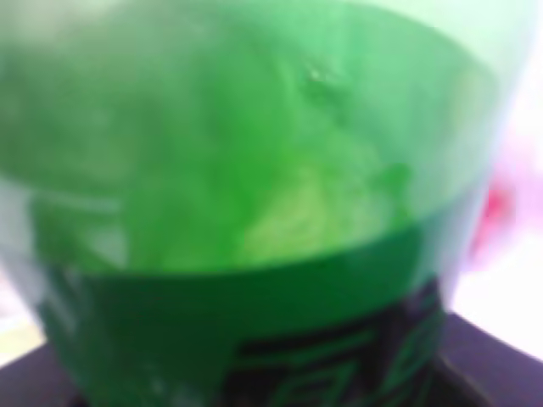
Q: What's the range from the camera to pixel x=36, y=358, in inches? A rough figure will do. Number only.
A: 3
Q: Report the depth value at pixel x=447, y=337. Answer in inches. A rough figure will do. Number only.
A: 3
Q: the depth at pixel x=455, y=328, in inches? A rough figure will do. Number only.
A: 3
Q: In the actual world, pixel x=36, y=358 is how far from pixel x=447, y=337, in inches? A rough figure will do. Number only.
A: 3
Q: Let me know the depth of pixel x=34, y=391. Answer in inches. A rough figure will do. Number only.
A: 2
